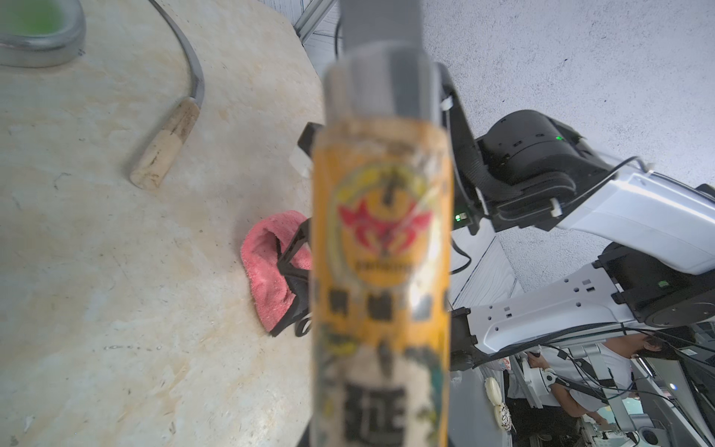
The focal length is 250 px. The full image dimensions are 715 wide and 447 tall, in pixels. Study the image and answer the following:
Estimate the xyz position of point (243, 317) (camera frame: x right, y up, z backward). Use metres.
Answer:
(-0.135, -0.084, -0.275)

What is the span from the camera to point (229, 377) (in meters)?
0.24

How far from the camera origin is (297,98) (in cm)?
52.7

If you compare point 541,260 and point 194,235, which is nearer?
point 194,235

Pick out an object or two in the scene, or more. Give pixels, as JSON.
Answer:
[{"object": "labelled sickle", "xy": [381, 271]}]

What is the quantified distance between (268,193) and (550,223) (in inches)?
13.57

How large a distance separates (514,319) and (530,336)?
30 mm

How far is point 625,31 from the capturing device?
17.91 inches

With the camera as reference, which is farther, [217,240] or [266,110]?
[266,110]

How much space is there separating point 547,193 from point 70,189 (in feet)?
1.23

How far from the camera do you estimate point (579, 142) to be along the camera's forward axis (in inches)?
7.77

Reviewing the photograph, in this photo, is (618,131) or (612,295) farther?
(618,131)

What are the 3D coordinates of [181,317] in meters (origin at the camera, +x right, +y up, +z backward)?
(-0.170, -0.070, -0.230)

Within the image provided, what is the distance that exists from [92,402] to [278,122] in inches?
16.03

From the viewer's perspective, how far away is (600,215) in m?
0.21

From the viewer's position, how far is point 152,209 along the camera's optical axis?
242 mm

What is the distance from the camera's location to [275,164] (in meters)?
0.40

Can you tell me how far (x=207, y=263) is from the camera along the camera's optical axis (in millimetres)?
266
